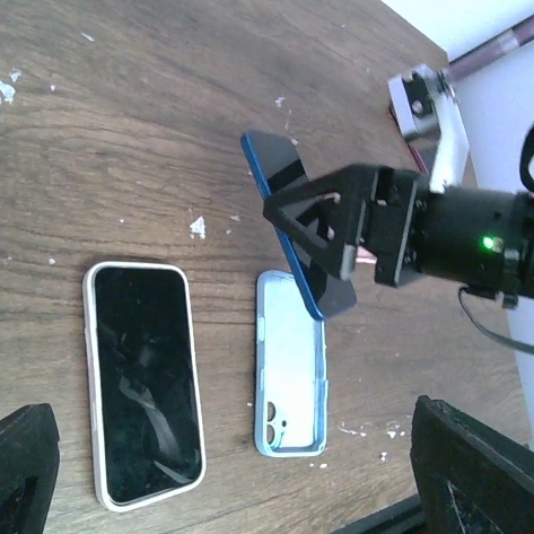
| lateral correction for the case located at x=290, y=399 (cm) | right 5 |
| the slim dark blue phone left/right from fingers (cm) | right 3 |
| the slim dark blue phone distance along gripper axis (cm) | 26 |
| EE vertical move in image to aim at the slim dark blue phone | up |
| axial distance tip to the case located at x=290, y=399 (cm) | 22 |
